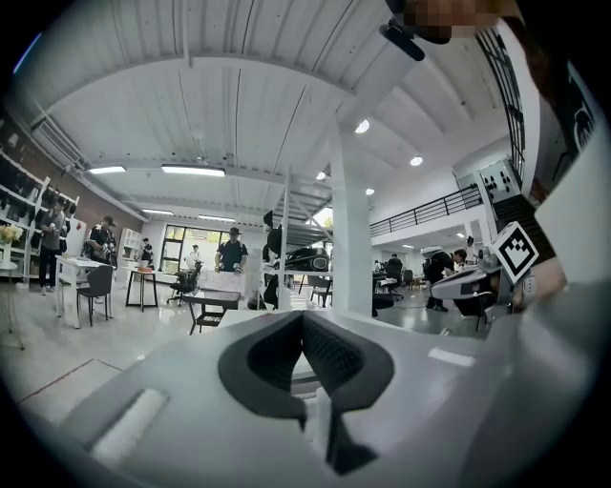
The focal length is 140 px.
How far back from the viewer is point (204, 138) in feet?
5.816

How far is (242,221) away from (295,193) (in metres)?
3.685

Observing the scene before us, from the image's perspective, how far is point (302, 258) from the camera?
4.283ft

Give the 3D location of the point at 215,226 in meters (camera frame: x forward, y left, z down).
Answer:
(4.575, 3.068, -0.556)

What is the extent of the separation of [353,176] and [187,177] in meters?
3.644

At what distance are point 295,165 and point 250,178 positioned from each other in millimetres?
927

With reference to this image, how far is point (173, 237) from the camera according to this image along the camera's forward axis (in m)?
4.252

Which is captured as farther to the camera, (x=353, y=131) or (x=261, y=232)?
(x=261, y=232)

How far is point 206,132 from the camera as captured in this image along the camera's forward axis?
1673 mm

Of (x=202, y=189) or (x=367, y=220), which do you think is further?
(x=202, y=189)

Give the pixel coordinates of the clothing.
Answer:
(232, 254)

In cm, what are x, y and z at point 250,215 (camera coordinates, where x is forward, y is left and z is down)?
(465.6, 177.0, -89.0)

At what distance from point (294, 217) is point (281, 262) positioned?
53.51 inches

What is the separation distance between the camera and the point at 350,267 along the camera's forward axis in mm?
1039

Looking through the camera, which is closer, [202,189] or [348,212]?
[348,212]

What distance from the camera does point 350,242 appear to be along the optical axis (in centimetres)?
108.2

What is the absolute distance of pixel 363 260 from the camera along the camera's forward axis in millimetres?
1093

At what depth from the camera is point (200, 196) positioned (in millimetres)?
3606
